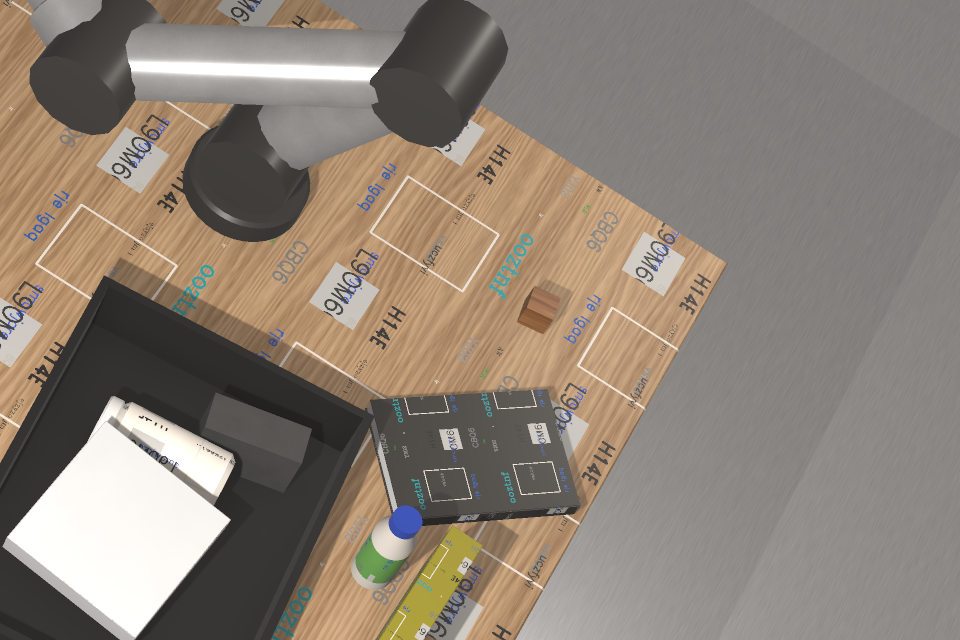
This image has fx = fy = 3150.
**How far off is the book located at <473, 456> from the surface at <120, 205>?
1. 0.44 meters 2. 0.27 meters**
1. 0.44 meters

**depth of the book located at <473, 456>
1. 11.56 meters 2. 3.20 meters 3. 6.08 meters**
2. 3.20 meters

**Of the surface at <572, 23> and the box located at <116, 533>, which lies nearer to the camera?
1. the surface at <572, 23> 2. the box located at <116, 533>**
2. the box located at <116, 533>

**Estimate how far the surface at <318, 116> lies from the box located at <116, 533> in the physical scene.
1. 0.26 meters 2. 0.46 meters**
2. 0.46 meters

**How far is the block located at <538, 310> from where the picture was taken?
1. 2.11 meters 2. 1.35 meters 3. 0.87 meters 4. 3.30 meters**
4. 3.30 meters

